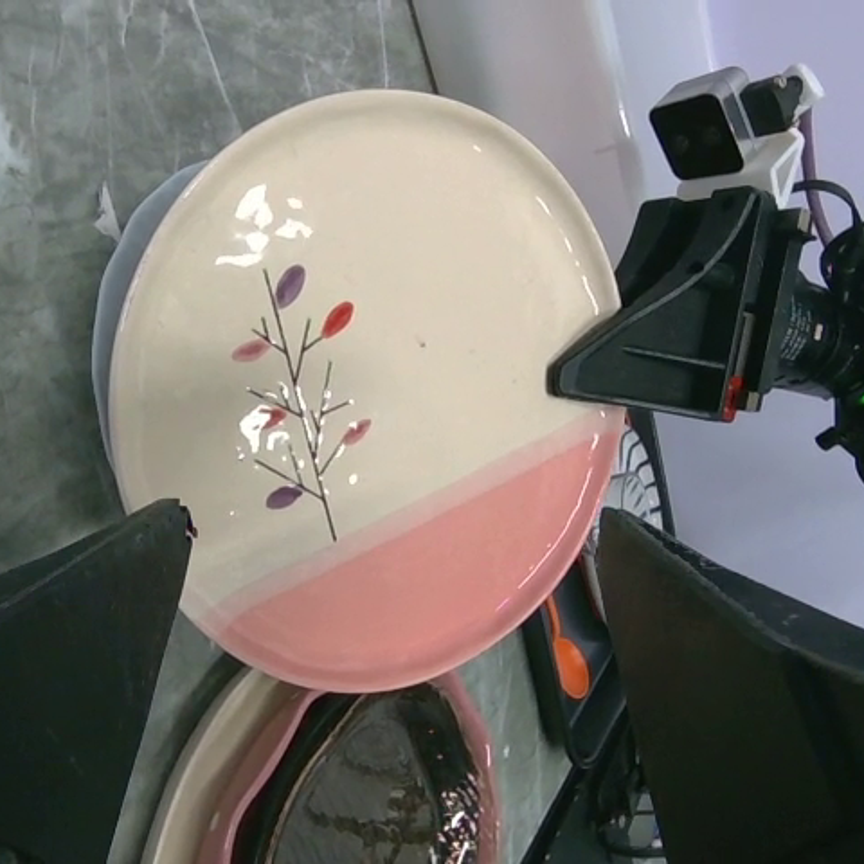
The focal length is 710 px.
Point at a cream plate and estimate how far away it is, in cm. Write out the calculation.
Position in the image: (357, 297)
Edges: (352, 93), (378, 689)
Size in pixels = √((378 − 352)² + (689 − 93)²) = 597 px
True size ≈ 20.1 cm
Depth = focal length × true size ÷ size in pixels = 710 × 20.1 ÷ 597 = 23.9 cm
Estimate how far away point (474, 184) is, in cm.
25.4
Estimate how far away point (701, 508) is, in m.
0.831
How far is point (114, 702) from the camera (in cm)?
11.3
